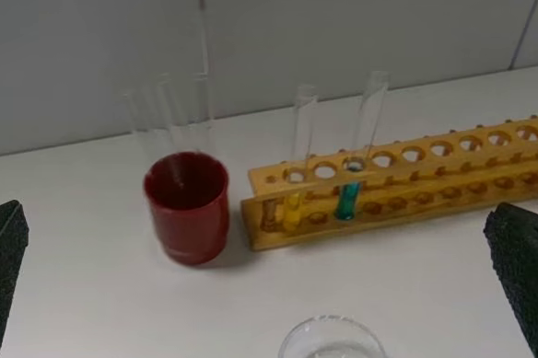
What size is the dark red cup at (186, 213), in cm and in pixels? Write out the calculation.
Physical size ~ 11.2 cm
Edges: (185, 152), (188, 264)
Size in the image = sqrt((188 - 185)**2 + (264 - 152)**2) = 112 px
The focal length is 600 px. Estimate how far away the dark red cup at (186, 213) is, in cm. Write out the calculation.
Depth = focal length * physical size / size in the image = 600 * 11.2 / 112 = 60.0 cm
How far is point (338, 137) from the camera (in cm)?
70.2
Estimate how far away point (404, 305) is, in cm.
55.4
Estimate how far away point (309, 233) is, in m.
0.60
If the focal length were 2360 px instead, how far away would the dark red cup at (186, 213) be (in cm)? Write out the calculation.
Depth = focal length * physical size / size in the image = 2360 * 11.2 / 112 = 236.0 cm
